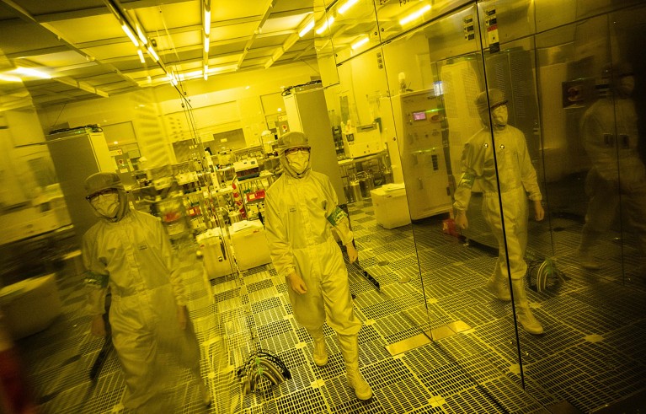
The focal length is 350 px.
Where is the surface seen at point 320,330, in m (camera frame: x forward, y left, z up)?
(2.71, 0.02, -0.97)

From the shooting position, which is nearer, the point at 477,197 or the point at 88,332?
the point at 88,332

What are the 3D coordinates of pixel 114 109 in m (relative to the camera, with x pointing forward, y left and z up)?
(1.09, 0.66, 0.31)

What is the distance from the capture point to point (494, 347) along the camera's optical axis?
2307mm

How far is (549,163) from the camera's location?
1.83 metres

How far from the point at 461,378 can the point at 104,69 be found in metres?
2.53

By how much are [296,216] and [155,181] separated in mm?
1326

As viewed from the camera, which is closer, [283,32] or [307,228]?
[307,228]

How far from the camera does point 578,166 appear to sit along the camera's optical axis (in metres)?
1.75

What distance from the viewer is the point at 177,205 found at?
56.6 inches

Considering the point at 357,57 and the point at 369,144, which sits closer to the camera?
the point at 357,57

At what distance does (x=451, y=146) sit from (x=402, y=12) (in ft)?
3.16

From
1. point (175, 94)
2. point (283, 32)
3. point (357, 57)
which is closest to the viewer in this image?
point (175, 94)

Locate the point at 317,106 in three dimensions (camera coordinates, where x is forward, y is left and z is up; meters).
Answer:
(4.74, 0.08, 1.37)

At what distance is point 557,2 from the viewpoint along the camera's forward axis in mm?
1646

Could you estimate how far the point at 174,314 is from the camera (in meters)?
1.12

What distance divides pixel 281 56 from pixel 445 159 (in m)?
8.05

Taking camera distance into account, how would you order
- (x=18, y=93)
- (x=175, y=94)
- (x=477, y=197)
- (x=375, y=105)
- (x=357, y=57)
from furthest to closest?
(x=375, y=105)
(x=357, y=57)
(x=477, y=197)
(x=175, y=94)
(x=18, y=93)

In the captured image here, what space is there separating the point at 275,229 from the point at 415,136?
1.28 metres

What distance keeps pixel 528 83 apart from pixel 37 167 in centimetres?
201

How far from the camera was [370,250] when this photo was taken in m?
4.70

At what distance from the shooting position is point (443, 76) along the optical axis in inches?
80.5

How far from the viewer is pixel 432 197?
94.3 inches
